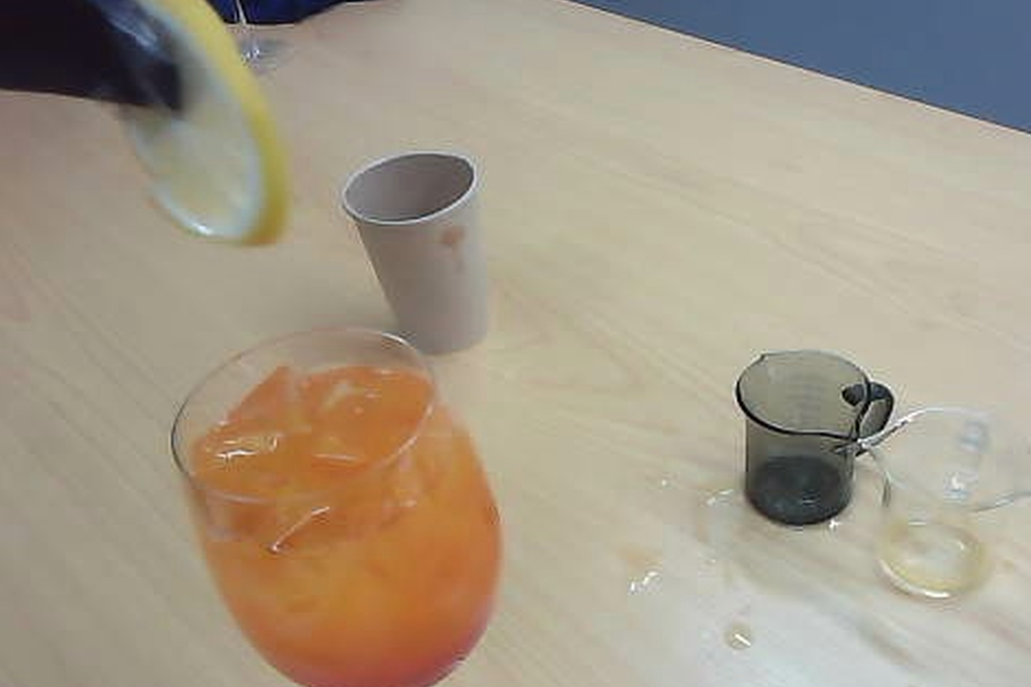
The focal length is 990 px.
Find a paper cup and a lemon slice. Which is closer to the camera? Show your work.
Paper cup: pixel (428, 282), depth ≈ 54.5 cm
Lemon slice: pixel (213, 159), depth ≈ 20.4 cm
Comparison: 20.4 < 54.5
Closer to the camera: lemon slice
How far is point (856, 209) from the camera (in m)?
0.66
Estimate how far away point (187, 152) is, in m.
0.21
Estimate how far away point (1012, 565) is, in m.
0.44
